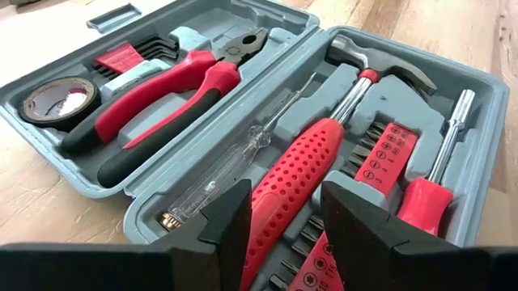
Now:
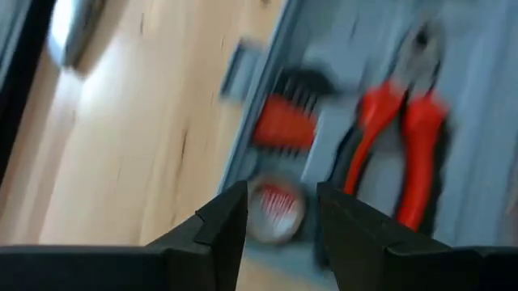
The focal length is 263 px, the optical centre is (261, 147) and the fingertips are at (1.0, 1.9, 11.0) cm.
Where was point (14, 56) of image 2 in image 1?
out of view
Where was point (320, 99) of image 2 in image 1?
[161, 58]
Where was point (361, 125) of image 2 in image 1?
[170, 68]
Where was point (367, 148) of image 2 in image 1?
[162, 81]
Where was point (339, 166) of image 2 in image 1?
[134, 84]
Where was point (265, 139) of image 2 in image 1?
[98, 62]
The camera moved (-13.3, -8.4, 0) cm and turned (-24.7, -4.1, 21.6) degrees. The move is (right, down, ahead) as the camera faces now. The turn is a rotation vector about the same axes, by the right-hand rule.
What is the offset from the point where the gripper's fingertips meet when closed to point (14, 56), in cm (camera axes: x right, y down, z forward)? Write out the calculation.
Match in image 1: out of view, so can't triangulate
Estimated depth: about 22.2 cm
Right of the camera: about -21.1 cm
Down from the camera: about -7.8 cm
Offset = (right, down, depth) - fingertips = (-21.1, -7.8, 22.2) - (1.0, 1.9, 11.0) = (-22.1, -9.7, 11.2) cm
Is that point where the fingertips would close? no
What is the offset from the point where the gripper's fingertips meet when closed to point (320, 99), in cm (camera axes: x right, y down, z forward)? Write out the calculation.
Match in image 1: (161, 58)
Lens distortion: small
With the camera's turn undone = (161, 58) rotated by (24.7, 4.1, -21.6) degrees = (106, -35)
Disparity in x = 106 - 320 = -214 px
Pixels from centre = 106 - 261 = -155 px
Depth = (focal length * move right - pixels from centre * move ahead) / disparity = (263 * (-13.3) - (-155) * 0) / (-214) = (-3497.9 - 0) / (-214) = -3497.9 / (-214) = 16.3 cm
Right of the camera = (x - centre x) * depth / focal length = (320 - 261) * 16.3 / 263 = 3.7 cm
Down from the camera = (y - centre y) * depth / focal length = (99 - 147) * 16.3 / 263 = -3.0 cm
Offset = (right, down, depth) - fingertips = (3.7, -3.0, 16.3) - (1.0, 1.9, 11.0) = (2.7, -4.9, 5.3) cm
Is that point where the fingertips would close? no
